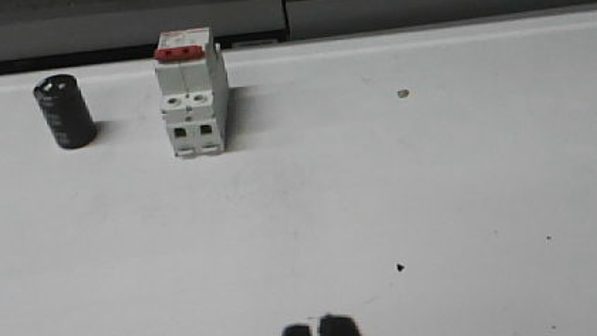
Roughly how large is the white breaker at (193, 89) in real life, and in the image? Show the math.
Physical size: about 8.4 cm
Opposite edges: (185, 30), (202, 153)
Size in the image = sqrt((202 - 185)^2 + (153 - 30)^2) = 124 px
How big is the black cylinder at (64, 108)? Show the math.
Physical size: about 5.2 cm
Opposite edges: (50, 77), (82, 145)
Size in the image = sqrt((82 - 50)^2 + (145 - 77)^2) = 75 px
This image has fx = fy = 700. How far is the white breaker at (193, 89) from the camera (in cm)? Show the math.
Distance from the camera = focal length * physical size / size in the image = 700 * 8.4 / 124 = 47.4 cm
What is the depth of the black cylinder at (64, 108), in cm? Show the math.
Distance from the camera = focal length * physical size / size in the image = 700 * 5.2 / 75 = 48.5 cm
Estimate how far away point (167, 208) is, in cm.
45.3
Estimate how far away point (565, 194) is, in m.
0.420
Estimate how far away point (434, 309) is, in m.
0.368
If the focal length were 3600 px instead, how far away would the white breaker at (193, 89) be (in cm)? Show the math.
Distance from the camera = focal length * physical size / size in the image = 3600 * 8.4 / 124 = 243.9 cm
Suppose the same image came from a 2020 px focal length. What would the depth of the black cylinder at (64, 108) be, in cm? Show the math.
Distance from the camera = focal length * physical size / size in the image = 2020 * 5.2 / 75 = 140.1 cm
